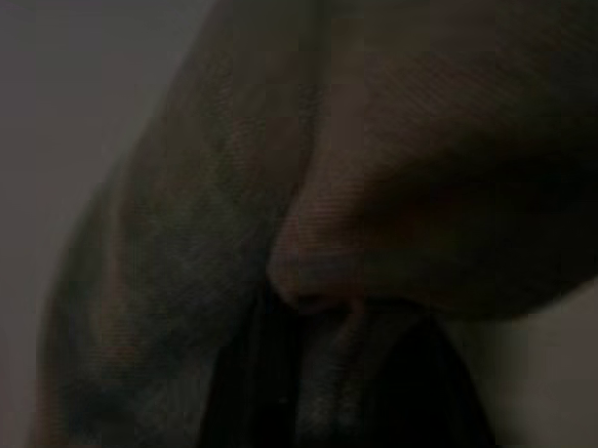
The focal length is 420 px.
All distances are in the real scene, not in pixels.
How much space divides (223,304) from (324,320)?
0.022 meters

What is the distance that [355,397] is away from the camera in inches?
2.97

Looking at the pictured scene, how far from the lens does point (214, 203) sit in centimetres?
8.7

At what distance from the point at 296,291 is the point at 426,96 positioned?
0.039 m

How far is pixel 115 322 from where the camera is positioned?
3.72 inches

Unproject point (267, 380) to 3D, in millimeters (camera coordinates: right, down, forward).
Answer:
(-5, 26, 69)

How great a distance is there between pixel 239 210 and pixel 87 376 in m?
0.057

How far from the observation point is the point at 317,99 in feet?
0.271

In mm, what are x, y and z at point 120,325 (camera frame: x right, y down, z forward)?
(-40, 23, 93)

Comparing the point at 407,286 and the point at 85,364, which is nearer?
the point at 407,286

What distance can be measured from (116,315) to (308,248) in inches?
2.04

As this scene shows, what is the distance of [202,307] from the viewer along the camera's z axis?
0.086 m

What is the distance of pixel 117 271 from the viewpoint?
0.316ft

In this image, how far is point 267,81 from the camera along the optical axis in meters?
0.090

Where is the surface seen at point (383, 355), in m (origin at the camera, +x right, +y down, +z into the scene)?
(0.015, 0.023, 0.073)

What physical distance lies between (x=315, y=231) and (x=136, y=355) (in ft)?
0.175

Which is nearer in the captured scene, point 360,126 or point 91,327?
point 360,126

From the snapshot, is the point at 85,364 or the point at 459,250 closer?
the point at 459,250

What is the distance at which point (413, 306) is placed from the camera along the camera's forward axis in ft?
0.232

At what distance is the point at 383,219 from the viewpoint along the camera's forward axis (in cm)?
6.3
